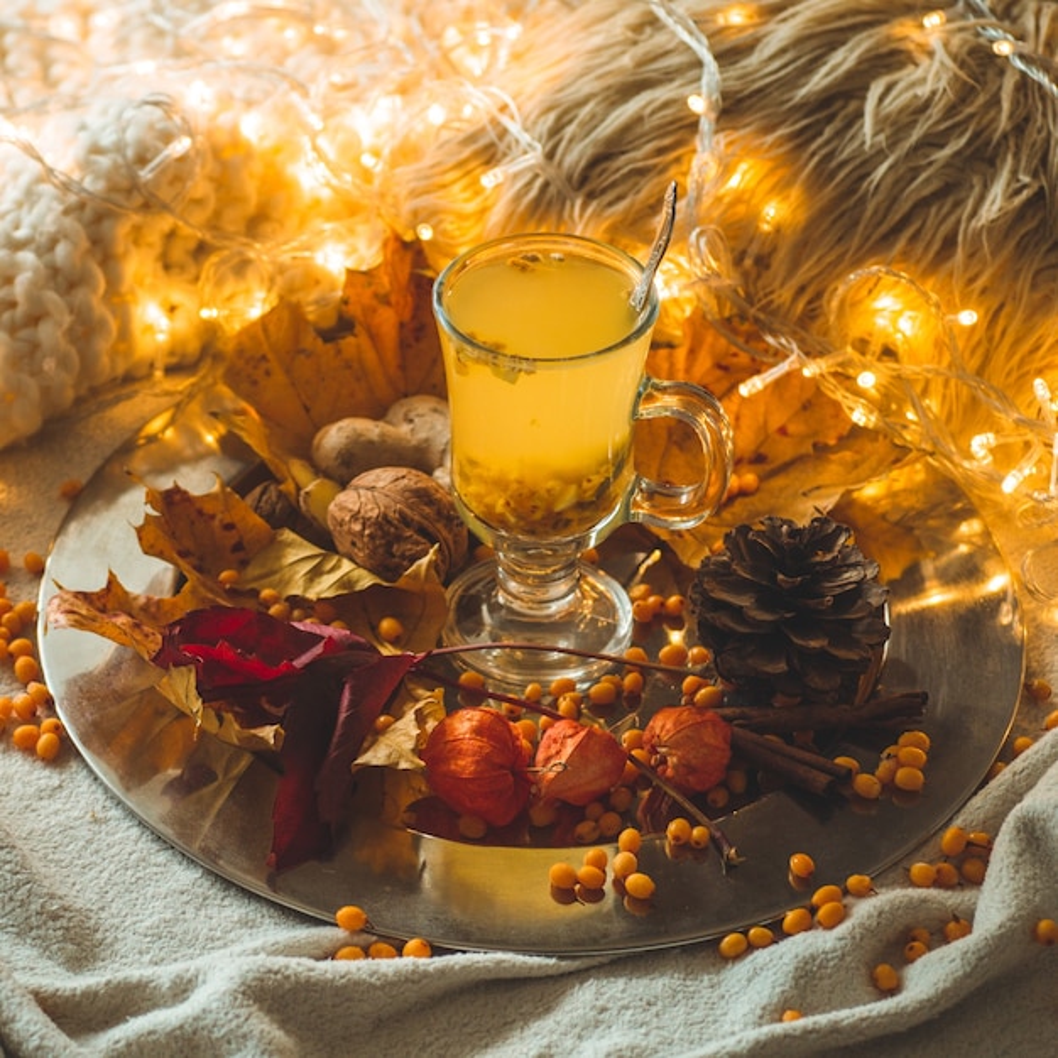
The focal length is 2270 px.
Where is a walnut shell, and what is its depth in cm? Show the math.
Position in the image: (396, 523)
Edge pixels: (328, 509), (467, 534)
Apparent size = sqrt((467 - 328)^2 + (534 - 509)^2) = 141 px
Real size: about 4.8 cm
Depth = focal length * real size / apparent size = 2270 * 4.8 / 141 = 77.3 cm
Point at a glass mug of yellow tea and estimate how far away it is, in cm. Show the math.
Position in the image: (555, 445)
Edge pixels: (555, 675), (558, 235)
Apparent size = sqrt((558 - 555)^2 + (675 - 235)^2) = 440 px
Real size: about 14.2 cm
Depth = focal length * real size / apparent size = 2270 * 14.2 / 440 = 73.3 cm
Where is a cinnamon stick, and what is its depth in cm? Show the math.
Position in the image: (827, 714)
Edge pixels: (719, 715), (925, 707)
Apparent size = sqrt((925 - 719)^2 + (715 - 707)^2) = 206 px
Real size: about 6.7 cm
Depth = focal length * real size / apparent size = 2270 * 6.7 / 206 = 73.8 cm
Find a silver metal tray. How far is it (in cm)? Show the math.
Position in the image: (514, 881)
Edge pixels: (68, 725), (994, 752)
Apparent size = sqrt((994 - 68)^2 + (752 - 725)^2) = 926 px
Real size: about 29.5 cm
Depth = focal length * real size / apparent size = 2270 * 29.5 / 926 = 72.3 cm
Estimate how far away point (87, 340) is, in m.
0.867
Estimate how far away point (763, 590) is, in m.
0.741
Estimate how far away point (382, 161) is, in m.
0.903
